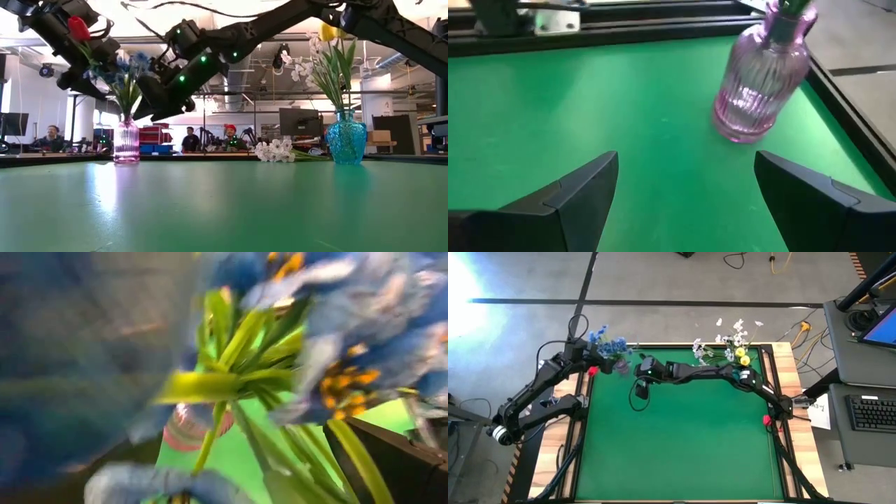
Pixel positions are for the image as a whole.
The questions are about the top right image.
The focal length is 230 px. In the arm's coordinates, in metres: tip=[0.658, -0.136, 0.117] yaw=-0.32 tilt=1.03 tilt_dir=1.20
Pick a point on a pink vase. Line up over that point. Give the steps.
Pink vase: pixel (761, 84)
Where the gripper would land: (672, 221)
Offset right in the picture ≈ 0.060 m
Offset up in the picture ≈ 0.079 m
Picture right, in the arm's axes = (cos(yaw), sin(yaw)) = (cos(-0.32), sin(-0.32)) = (0.949, -0.315)
Picture up, in the arm's axes = (-sin(yaw), cos(yaw)) = (0.315, 0.949)
Move = offset right × picture right + offset up × picture up = 0.060 × (0.949, -0.315) + 0.079 × (0.315, 0.949) = (0.082, 0.056) m
Target = tip + move = (0.658, -0.136) + (0.082, 0.056) = (0.740, -0.080) m
Length of the move = √(0.082² + 0.056²) = 0.099 m
Lined up before moving (within 0.02 m)? 0.099 ≥ 0.02, so no
